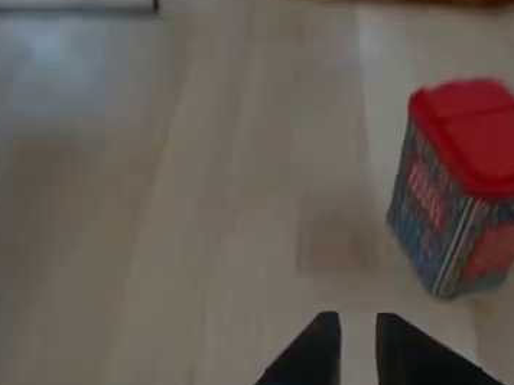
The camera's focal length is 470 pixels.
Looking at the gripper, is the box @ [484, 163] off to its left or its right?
right

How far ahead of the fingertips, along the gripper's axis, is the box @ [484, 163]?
about 7.7 centimetres

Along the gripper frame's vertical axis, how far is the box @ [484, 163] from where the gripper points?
up: 2.8 centimetres

